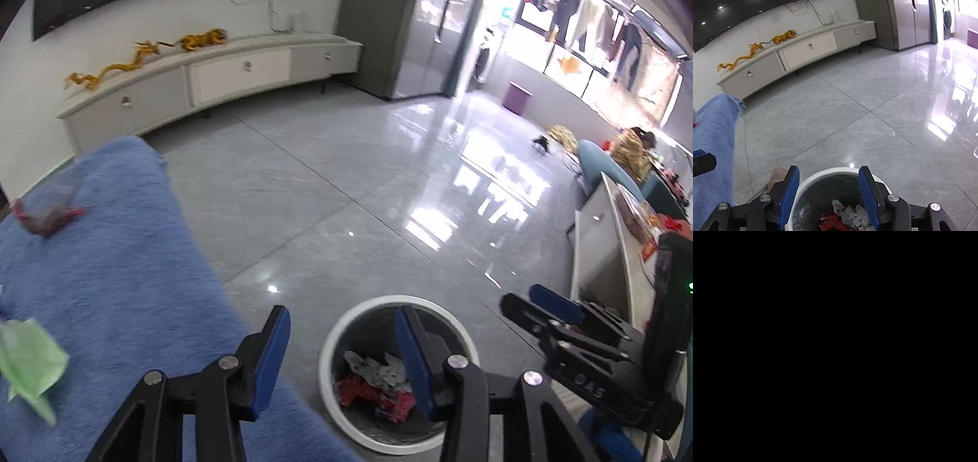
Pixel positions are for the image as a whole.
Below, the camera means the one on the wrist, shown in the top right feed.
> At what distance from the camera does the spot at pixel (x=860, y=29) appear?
approximately 146.4 cm
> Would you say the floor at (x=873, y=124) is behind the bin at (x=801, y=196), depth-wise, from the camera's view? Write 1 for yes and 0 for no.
1
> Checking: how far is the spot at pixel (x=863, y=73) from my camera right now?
approximately 123.6 cm
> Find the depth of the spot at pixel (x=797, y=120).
approximately 93.4 cm
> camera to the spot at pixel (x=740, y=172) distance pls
approximately 69.7 cm
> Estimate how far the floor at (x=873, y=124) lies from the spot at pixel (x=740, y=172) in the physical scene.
approximately 82.6 cm
